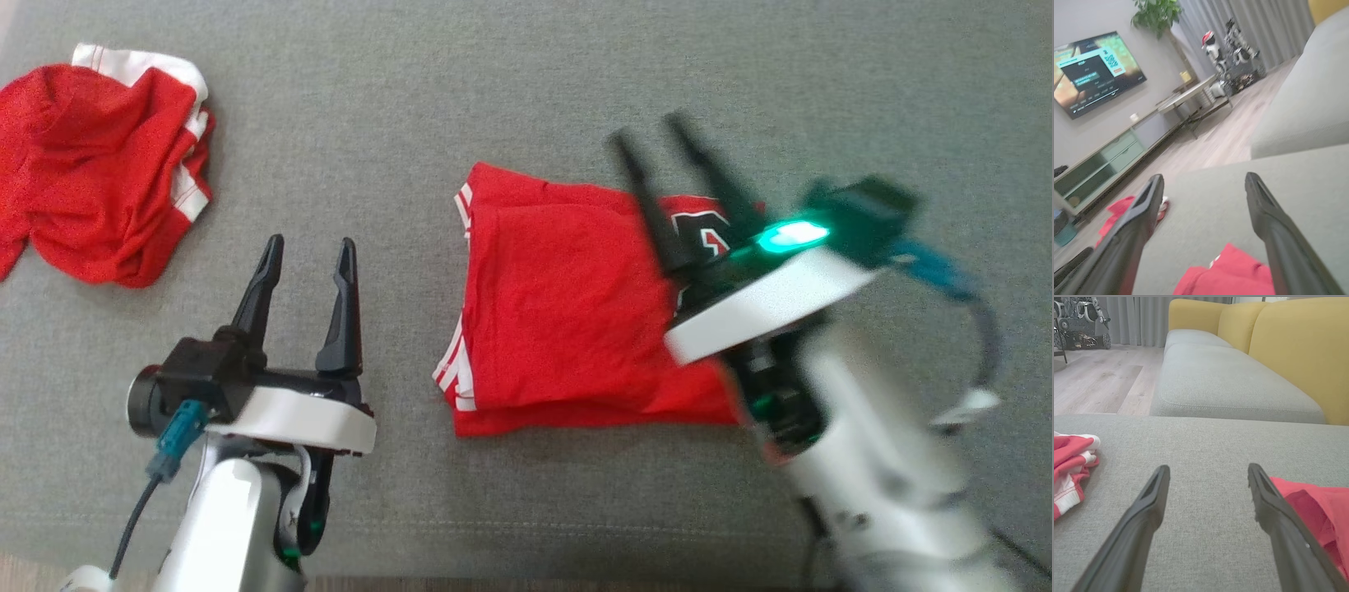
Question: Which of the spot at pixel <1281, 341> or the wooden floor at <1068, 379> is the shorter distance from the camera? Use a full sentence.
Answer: Depth-wise, of the spot at pixel <1281, 341> and the wooden floor at <1068, 379>, the nearer is the spot at pixel <1281, 341>.

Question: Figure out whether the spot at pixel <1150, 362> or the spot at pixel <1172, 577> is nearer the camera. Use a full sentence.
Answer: Out of the spot at pixel <1172, 577> and the spot at pixel <1150, 362>, closest to the camera is the spot at pixel <1172, 577>.

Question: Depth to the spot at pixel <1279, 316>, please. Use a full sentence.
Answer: The depth of the spot at pixel <1279, 316> is 3.5 ft.

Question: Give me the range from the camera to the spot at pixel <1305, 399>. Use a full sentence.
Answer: Measured from the camera, the spot at pixel <1305, 399> is 2.2 ft away.

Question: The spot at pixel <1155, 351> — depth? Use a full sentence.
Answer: From the lens, the spot at pixel <1155, 351> is about 9.9 ft away.

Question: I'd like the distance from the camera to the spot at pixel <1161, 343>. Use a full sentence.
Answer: From where the picture was taken, the spot at pixel <1161, 343> is about 11.0 ft away.

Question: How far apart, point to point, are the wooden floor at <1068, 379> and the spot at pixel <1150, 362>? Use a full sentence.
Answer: A straight line from the wooden floor at <1068, 379> to the spot at pixel <1150, 362> would be 3.2 ft long.

